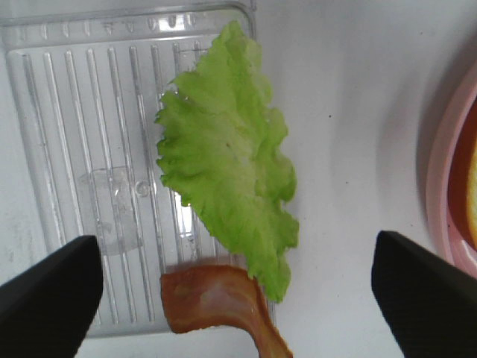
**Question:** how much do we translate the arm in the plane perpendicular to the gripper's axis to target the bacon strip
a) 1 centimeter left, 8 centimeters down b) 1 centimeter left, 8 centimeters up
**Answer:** a)

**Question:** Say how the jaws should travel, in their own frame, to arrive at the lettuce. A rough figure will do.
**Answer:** 1 centimeter left, 1 centimeter up, 7 centimeters forward

